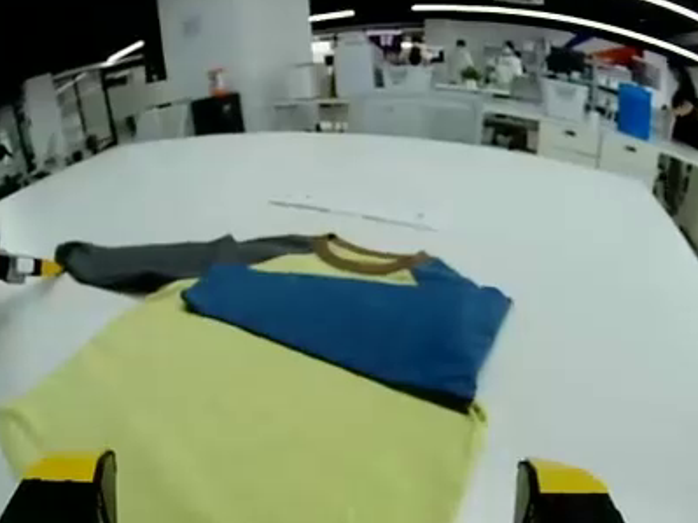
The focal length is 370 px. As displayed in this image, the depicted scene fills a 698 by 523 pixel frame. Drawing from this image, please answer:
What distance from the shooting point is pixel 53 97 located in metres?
3.789

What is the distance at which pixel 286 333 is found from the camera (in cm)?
31.5

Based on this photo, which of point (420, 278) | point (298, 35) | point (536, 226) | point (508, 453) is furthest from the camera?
point (298, 35)

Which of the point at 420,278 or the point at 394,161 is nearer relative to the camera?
the point at 420,278

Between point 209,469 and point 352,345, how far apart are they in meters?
0.150

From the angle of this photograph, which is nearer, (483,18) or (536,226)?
(536,226)

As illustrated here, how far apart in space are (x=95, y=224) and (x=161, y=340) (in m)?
0.485

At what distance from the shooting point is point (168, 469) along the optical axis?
196 millimetres

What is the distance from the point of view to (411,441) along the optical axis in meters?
0.219

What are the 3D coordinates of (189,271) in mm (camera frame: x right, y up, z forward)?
(-188, -11, 413)

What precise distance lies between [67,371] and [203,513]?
8.45 inches

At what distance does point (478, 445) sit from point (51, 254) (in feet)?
2.313

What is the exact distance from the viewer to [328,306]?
13.48 inches

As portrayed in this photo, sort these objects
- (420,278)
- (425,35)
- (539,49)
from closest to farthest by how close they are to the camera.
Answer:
(420,278), (539,49), (425,35)

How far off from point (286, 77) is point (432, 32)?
4236 millimetres

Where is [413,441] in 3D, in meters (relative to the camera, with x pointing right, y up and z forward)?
(0.044, -0.116, 0.219)

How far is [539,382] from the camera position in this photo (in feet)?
0.838

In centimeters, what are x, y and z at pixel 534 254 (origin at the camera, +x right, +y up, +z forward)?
(23.7, 1.2, 43.3)

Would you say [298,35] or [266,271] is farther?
[298,35]

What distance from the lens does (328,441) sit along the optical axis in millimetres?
221

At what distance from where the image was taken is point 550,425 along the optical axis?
0.218 metres

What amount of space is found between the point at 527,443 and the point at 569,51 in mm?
6452

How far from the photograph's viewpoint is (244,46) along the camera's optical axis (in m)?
2.511
